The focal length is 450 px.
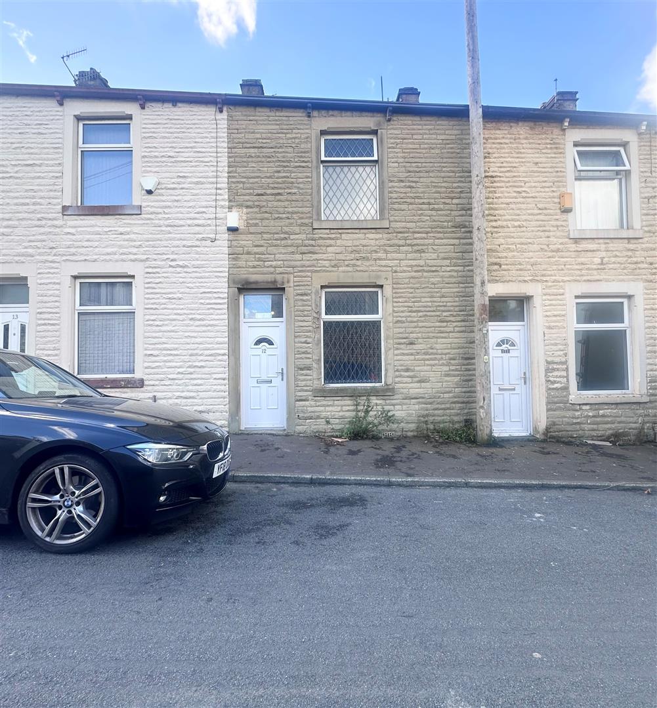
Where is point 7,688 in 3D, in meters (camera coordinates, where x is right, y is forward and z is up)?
(-1.48, 2.07, -1.54)

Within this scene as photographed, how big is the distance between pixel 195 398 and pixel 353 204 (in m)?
4.67

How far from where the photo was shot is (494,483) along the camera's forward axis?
5.59 meters

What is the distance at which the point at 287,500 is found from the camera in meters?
4.89

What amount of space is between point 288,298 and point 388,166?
3.15 metres

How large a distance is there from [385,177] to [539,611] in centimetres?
748

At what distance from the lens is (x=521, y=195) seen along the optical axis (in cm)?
852

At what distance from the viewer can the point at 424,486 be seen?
18.3 ft

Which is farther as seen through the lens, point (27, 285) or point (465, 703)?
point (27, 285)

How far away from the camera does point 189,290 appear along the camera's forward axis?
819 centimetres

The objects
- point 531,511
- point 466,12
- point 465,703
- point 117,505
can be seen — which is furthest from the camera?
point 466,12

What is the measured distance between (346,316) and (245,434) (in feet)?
9.25

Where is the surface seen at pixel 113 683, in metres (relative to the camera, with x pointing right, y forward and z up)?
(-1.01, 2.12, -1.55)

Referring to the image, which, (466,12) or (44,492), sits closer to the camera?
(44,492)

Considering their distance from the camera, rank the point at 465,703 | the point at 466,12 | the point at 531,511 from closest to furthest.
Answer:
the point at 465,703 → the point at 531,511 → the point at 466,12

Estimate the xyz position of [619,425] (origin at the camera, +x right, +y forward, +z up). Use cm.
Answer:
(543, 837, -134)

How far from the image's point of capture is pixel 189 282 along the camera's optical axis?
820 centimetres

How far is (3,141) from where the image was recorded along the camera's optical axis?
324 inches

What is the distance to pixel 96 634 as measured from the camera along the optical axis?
2.50 m

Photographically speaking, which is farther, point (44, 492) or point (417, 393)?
point (417, 393)

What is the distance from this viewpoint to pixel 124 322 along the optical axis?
827cm

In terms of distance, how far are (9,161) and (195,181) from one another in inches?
134

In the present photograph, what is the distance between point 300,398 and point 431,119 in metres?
5.83
